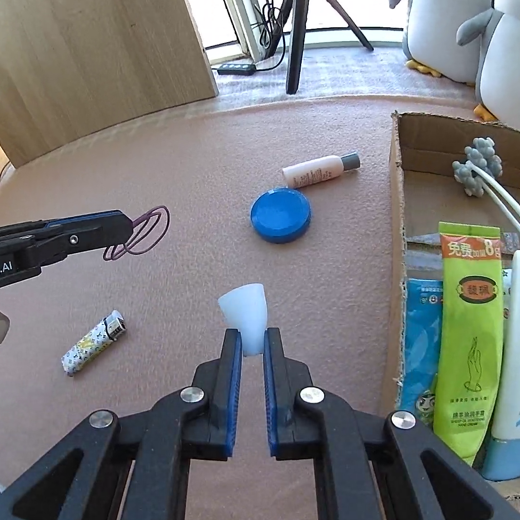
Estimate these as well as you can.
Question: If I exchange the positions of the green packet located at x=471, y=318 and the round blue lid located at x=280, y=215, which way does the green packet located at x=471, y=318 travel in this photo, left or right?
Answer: left

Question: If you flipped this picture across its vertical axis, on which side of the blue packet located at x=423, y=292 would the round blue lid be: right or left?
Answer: right

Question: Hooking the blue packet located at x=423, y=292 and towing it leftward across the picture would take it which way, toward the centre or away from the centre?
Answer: toward the centre

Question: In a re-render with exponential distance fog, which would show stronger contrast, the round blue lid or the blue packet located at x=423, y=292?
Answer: the blue packet

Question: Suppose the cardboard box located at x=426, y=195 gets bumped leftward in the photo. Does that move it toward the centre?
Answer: yes

